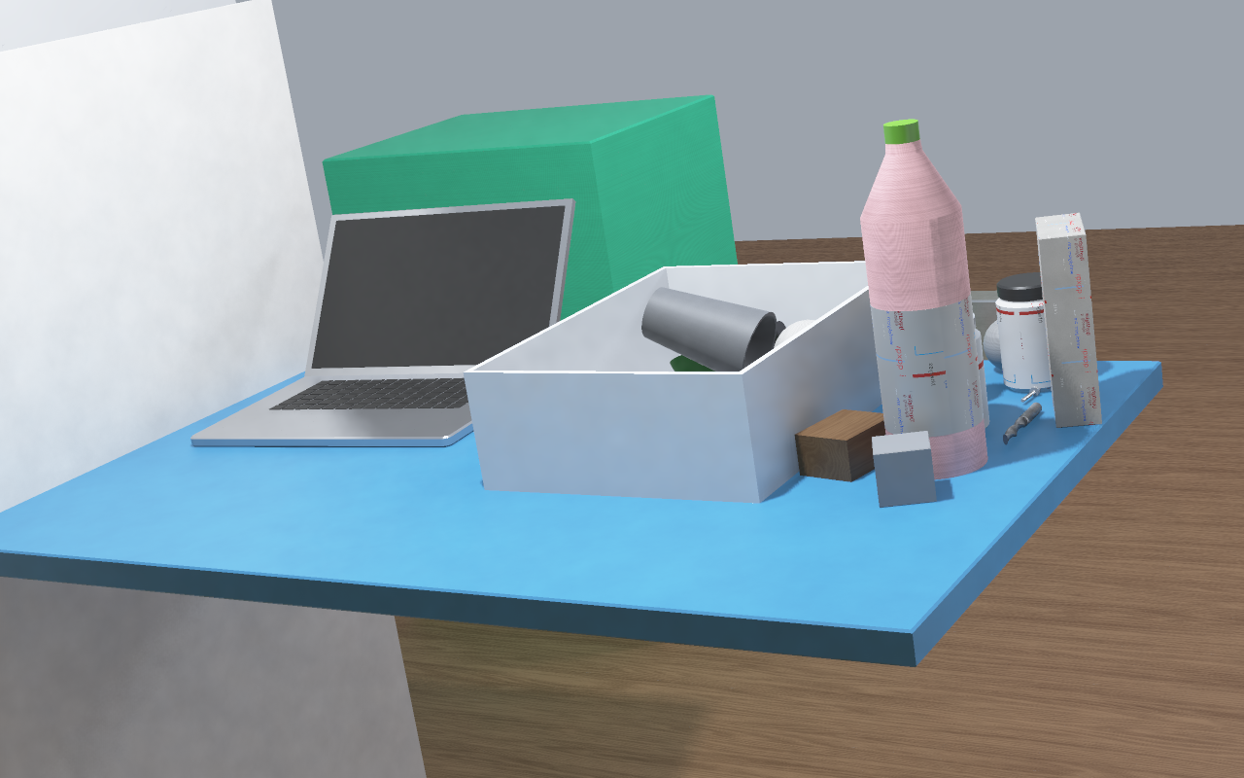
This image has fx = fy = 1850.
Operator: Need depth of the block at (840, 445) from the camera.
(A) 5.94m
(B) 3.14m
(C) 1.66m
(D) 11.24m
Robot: (C) 1.66m
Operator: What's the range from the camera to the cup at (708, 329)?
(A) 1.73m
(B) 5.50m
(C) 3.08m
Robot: (A) 1.73m
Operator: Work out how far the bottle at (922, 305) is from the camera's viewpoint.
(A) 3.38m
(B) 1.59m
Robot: (B) 1.59m
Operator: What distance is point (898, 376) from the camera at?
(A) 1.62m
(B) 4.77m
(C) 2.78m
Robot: (A) 1.62m
